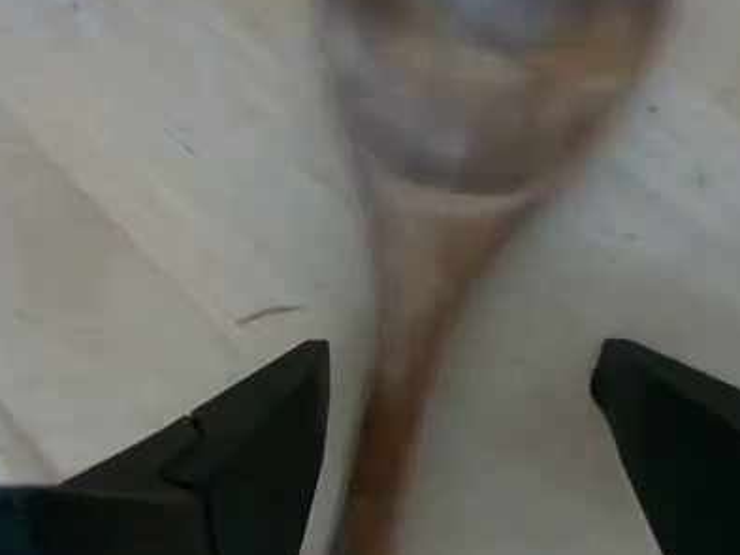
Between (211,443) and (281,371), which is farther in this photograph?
(281,371)

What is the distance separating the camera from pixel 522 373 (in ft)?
0.312

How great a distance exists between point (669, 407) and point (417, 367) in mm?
39

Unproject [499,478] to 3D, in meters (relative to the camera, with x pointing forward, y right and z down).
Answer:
(0.098, 0.021, 0.032)

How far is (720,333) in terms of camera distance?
8.5 cm

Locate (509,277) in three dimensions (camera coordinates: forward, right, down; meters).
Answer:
(0.095, 0.022, 0.000)

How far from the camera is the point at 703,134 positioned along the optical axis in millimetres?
82

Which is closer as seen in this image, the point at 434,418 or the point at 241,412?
the point at 241,412

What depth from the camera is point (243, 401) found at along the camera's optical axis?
79mm

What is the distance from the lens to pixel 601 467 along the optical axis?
92 millimetres

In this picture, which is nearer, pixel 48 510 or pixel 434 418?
pixel 48 510

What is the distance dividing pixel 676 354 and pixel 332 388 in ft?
0.182

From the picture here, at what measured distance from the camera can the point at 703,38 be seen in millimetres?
82

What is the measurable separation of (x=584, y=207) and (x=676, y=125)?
0.017 meters

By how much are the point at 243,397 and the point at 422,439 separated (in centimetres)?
3.5

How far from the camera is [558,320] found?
0.092m

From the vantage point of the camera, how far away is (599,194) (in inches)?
3.42
